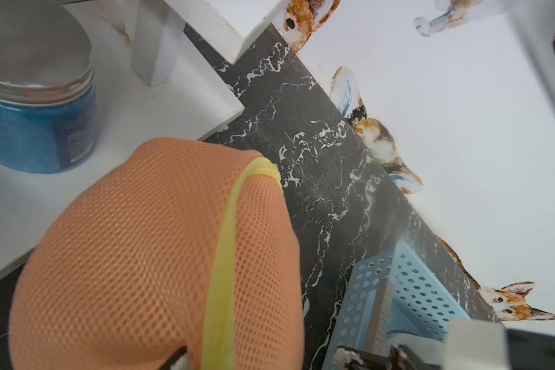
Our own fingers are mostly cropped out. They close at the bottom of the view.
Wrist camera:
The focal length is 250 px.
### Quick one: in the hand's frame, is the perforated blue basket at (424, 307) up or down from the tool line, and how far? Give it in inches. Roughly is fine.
7 inches down.

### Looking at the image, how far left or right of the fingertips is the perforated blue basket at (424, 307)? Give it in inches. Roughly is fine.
7 inches right.

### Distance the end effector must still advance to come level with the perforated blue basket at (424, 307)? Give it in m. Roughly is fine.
0.20 metres.

